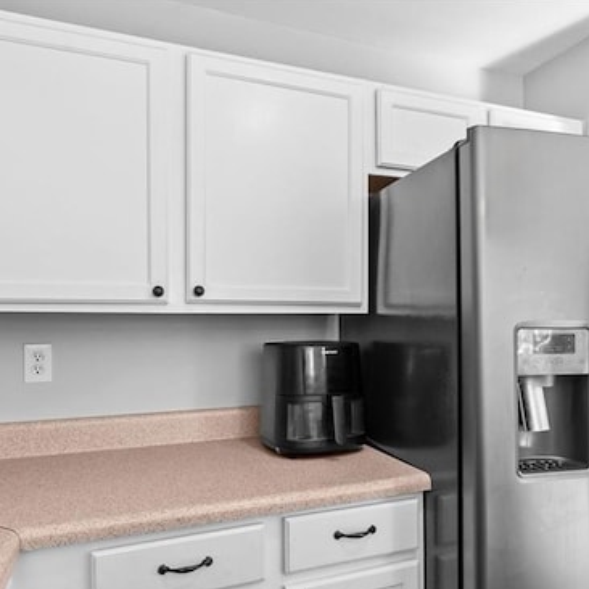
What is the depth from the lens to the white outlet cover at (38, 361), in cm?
175.7
